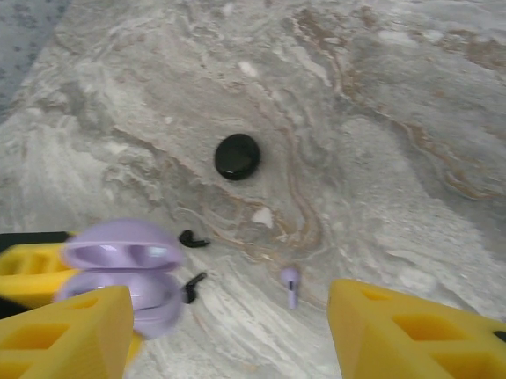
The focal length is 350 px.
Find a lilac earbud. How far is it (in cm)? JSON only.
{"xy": [289, 273], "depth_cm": 28.8}
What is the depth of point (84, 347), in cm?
6.6
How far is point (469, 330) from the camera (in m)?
0.063
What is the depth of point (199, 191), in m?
0.367
